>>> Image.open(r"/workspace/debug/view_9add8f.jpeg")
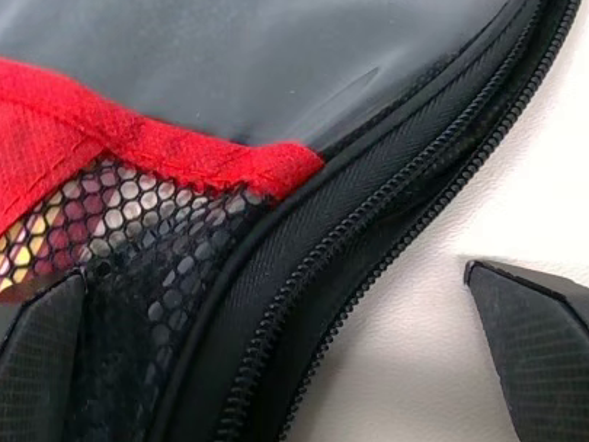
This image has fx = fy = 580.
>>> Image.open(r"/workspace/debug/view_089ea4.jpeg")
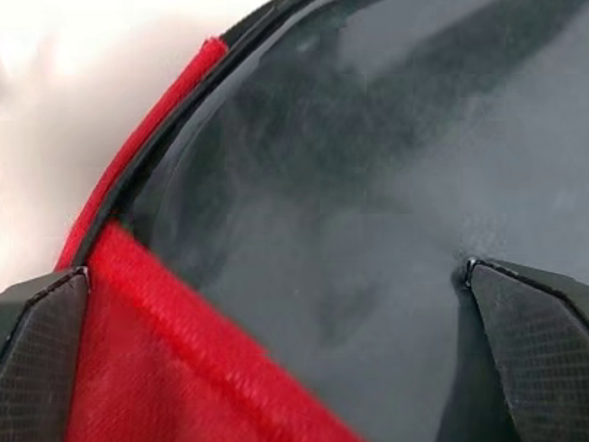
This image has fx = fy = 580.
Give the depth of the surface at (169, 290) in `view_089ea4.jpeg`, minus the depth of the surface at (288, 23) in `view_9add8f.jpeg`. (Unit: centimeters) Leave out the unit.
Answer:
-2.4
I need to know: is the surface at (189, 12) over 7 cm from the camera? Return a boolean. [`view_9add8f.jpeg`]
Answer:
True
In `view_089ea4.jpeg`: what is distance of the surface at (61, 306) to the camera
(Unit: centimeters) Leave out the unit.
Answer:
8.3
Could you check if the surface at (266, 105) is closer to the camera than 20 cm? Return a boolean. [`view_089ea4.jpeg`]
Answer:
True
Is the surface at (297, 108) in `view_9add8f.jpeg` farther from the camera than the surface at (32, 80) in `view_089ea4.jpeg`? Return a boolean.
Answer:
False
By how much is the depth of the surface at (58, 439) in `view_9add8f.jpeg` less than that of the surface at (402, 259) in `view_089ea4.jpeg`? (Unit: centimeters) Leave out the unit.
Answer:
3.2
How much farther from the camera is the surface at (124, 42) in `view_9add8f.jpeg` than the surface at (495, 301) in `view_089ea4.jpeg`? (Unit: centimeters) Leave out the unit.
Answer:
2.2
